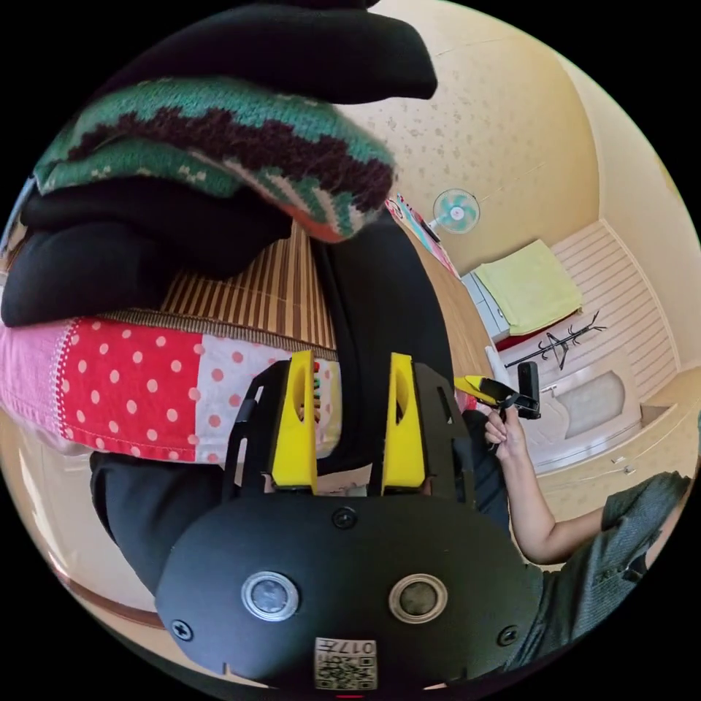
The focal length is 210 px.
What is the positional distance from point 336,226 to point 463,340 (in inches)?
35.07

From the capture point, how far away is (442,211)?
1603 millimetres

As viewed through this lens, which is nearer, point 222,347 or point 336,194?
point 336,194

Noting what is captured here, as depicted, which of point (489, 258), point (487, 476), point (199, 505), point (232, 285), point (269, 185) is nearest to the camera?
point (269, 185)

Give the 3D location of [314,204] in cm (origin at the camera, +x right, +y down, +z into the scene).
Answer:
(-2.5, -9.9, 11.1)

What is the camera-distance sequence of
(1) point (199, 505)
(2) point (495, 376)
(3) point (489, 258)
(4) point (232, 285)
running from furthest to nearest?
(3) point (489, 258) → (2) point (495, 376) → (4) point (232, 285) → (1) point (199, 505)

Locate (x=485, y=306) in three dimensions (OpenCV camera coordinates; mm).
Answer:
(1862, -720, 2498)

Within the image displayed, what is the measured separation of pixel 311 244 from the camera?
326 millimetres

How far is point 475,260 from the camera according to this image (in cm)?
259.9

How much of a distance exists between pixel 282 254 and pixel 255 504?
30.4 cm

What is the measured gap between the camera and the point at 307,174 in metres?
0.09

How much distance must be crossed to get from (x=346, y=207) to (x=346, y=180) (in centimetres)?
1.9

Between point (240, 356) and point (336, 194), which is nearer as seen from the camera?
point (336, 194)

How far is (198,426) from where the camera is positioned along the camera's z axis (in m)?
0.14

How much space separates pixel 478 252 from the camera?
2.46 m

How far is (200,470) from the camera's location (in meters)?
0.16

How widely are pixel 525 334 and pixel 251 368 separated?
3.07 meters

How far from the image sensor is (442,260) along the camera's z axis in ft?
4.87

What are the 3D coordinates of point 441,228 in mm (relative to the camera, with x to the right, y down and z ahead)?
(929, -1362, 1809)

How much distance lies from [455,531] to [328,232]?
0.597 ft

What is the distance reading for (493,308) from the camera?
240.5cm

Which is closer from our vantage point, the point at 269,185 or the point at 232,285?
the point at 269,185

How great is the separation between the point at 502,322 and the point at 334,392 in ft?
9.52
